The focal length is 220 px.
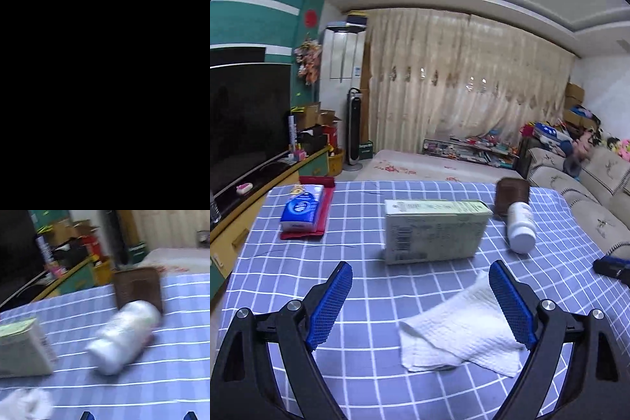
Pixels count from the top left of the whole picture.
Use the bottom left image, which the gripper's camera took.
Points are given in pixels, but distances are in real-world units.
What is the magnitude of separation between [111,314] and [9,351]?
155 mm

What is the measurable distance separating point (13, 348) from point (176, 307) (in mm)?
216

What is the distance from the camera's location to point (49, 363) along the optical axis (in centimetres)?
26.2

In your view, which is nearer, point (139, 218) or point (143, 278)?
point (143, 278)

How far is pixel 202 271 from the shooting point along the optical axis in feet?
5.374

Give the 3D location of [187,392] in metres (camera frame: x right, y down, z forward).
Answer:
(0.076, 0.070, 0.185)

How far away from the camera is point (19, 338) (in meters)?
0.240

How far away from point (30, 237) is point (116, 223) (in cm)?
88.9

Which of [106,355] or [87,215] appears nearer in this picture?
[106,355]

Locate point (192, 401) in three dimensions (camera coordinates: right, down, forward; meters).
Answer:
(0.077, 0.075, 0.174)

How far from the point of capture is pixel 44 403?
22.8cm

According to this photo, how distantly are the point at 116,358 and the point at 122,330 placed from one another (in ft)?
0.101

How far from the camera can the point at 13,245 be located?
66.75 inches

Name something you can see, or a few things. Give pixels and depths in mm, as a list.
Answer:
- bottle [122, 343]: 222 mm

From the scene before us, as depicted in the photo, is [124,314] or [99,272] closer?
[124,314]

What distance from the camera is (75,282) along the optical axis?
1951mm

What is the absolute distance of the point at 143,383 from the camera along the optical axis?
8.31 inches

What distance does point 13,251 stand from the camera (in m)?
1.707
